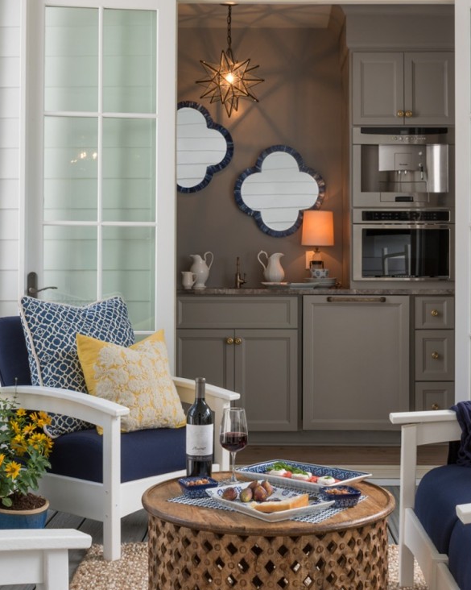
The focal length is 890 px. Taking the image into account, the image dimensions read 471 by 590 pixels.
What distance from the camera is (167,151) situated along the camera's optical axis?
14.2 ft

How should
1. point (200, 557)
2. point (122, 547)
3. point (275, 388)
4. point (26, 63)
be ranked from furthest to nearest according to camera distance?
point (275, 388), point (26, 63), point (122, 547), point (200, 557)

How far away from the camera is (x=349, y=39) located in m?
6.03

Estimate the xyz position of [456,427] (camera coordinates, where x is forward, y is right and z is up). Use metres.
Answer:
(2.80, 0.69, -0.42)

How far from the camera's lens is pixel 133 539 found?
3.52 m

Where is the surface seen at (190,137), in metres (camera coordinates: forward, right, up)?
(6.58, -0.33, 1.14)

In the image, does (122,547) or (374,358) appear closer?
(122,547)

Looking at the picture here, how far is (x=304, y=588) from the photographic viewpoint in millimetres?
2043

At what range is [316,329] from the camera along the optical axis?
575cm

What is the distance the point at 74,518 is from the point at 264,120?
370 cm

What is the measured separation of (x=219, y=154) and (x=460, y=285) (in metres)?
2.82

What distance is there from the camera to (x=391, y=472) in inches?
189

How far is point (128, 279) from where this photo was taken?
4.34 metres

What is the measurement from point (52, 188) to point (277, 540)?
269cm

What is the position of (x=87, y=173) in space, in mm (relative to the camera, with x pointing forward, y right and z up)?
(4317, -711, 580)

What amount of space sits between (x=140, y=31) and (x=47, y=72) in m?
0.49

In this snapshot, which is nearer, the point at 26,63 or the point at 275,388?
the point at 26,63

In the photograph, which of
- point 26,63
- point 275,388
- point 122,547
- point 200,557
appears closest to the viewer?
point 200,557

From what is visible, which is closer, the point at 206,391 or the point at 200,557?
the point at 200,557

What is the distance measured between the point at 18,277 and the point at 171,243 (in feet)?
2.53

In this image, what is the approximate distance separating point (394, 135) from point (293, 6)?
1.10m

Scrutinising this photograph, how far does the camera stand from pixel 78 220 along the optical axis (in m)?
4.31

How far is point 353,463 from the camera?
5.07 metres
